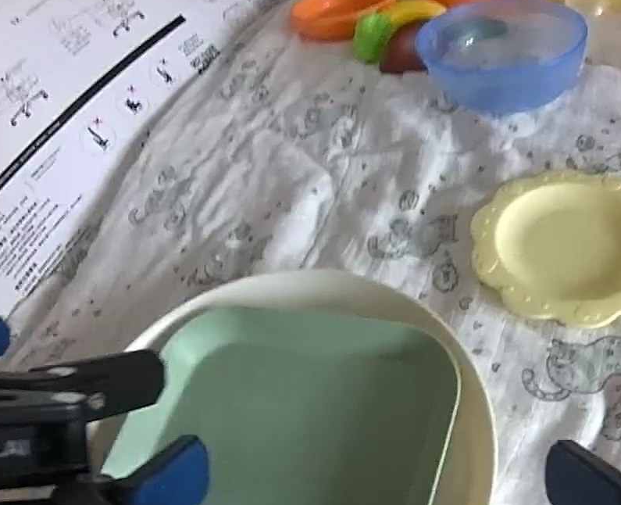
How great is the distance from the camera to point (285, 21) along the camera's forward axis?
0.524 metres

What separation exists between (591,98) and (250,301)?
243 mm

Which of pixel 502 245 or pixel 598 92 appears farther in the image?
pixel 598 92

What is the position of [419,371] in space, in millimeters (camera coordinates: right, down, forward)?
(43, 47, 224)

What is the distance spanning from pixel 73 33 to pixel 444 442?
484mm

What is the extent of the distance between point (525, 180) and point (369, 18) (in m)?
0.202

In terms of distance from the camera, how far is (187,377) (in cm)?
27.1

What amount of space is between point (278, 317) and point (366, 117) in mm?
172

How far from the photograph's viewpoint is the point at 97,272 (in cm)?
36.7

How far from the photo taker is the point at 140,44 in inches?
20.54

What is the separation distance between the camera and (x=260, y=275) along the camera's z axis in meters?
0.281

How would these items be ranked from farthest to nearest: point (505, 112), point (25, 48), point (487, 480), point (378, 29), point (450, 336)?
1. point (25, 48)
2. point (378, 29)
3. point (505, 112)
4. point (450, 336)
5. point (487, 480)

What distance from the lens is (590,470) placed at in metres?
0.100

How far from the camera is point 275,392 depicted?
0.247m

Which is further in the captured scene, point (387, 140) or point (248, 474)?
point (387, 140)

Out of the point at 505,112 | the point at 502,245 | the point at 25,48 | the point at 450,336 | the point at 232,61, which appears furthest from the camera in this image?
the point at 232,61

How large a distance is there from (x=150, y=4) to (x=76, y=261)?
287 mm

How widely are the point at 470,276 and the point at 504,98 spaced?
0.117m

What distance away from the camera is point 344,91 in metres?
0.413

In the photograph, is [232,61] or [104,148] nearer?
[104,148]

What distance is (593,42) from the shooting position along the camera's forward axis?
341 mm

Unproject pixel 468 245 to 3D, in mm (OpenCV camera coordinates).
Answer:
(77, -4, 278)

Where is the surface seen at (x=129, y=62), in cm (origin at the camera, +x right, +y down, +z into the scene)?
(-17.2, -17.9, 50.9)
